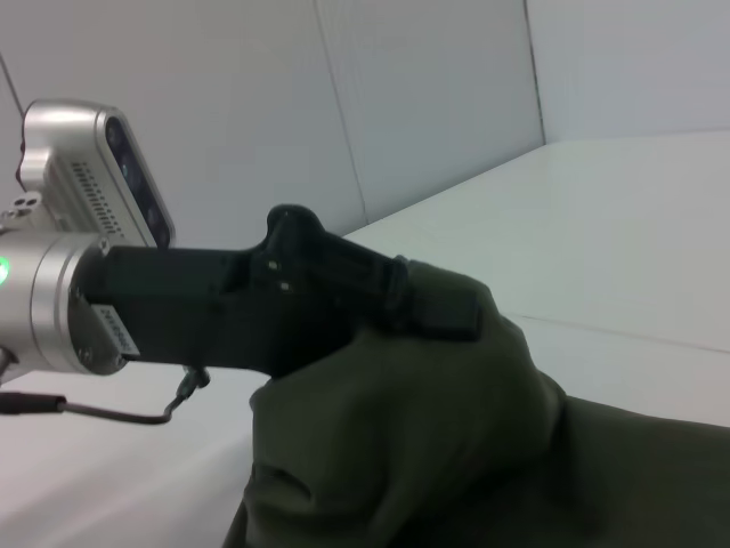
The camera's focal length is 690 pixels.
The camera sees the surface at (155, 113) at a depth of 78.7 cm.
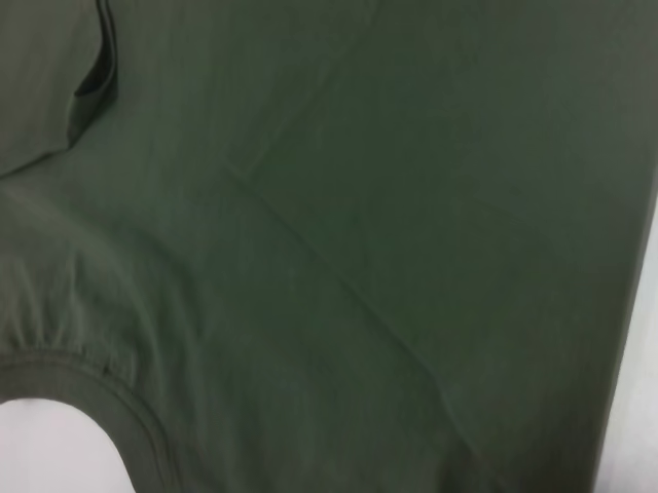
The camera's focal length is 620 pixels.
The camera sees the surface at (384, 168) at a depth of 24.6 cm.
